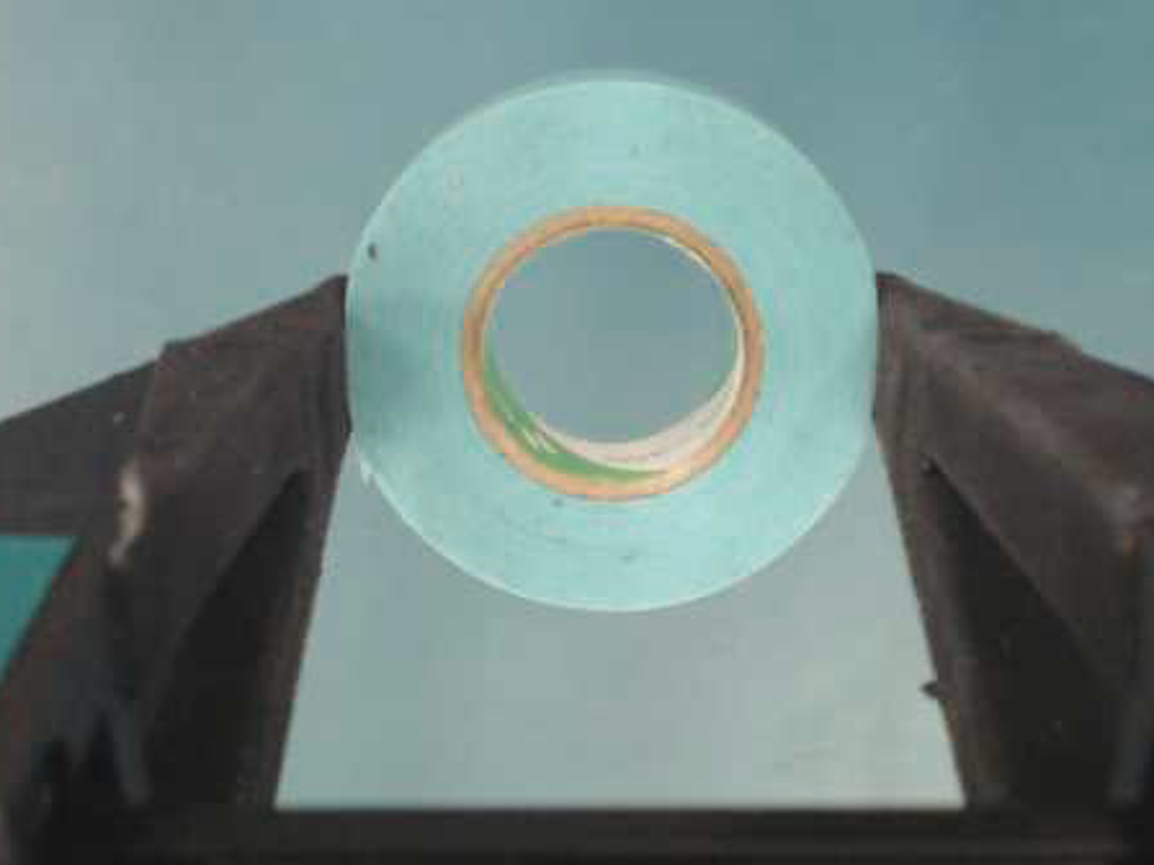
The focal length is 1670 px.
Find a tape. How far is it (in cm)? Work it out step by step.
Pixel: (658, 518)
Edge pixels: (611, 78), (611, 608)
Size in pixels = 608 - 78 = 530 px
Physical size ≈ 5.1 cm
Depth = focal length * physical size / size in pixels = 1670 * 5.1 / 530 = 16.1 cm
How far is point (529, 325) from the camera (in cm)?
30.1
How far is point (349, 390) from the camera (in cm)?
15.5
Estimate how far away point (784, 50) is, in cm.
28.9
